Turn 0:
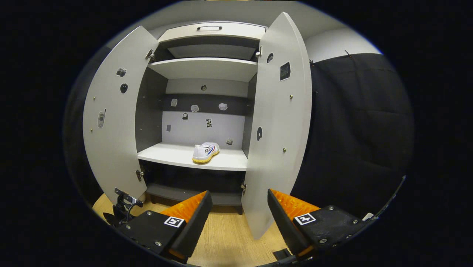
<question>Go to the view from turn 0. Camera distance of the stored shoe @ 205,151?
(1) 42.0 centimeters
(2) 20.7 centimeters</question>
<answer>1</answer>
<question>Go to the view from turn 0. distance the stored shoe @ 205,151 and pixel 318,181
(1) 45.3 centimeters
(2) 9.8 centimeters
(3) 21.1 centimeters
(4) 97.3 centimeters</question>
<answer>4</answer>
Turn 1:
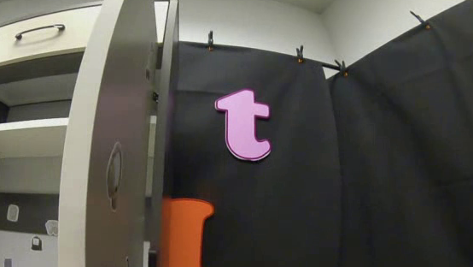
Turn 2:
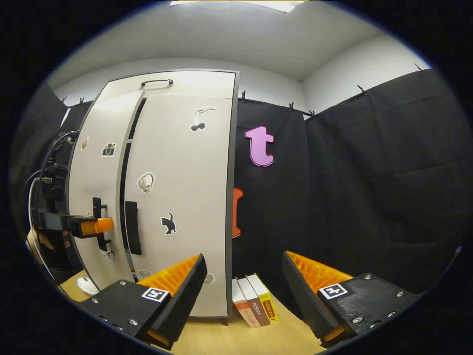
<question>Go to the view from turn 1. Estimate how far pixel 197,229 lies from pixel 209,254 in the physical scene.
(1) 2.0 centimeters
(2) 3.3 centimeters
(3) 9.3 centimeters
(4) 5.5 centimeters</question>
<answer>3</answer>
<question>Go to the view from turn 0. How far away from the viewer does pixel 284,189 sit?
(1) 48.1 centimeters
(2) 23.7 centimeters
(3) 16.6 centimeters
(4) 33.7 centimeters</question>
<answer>3</answer>
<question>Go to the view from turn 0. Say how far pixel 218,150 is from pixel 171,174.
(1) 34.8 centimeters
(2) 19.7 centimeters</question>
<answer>1</answer>
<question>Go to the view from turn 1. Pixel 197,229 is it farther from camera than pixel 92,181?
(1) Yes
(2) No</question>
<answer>1</answer>
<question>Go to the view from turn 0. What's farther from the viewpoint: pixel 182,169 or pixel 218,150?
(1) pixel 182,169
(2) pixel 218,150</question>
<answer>1</answer>
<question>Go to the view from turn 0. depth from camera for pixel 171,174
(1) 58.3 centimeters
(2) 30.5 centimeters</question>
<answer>1</answer>
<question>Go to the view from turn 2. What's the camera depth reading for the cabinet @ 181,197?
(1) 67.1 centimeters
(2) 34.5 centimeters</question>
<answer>2</answer>
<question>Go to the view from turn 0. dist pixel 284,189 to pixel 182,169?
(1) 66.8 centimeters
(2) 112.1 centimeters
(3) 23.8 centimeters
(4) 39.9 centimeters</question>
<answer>1</answer>
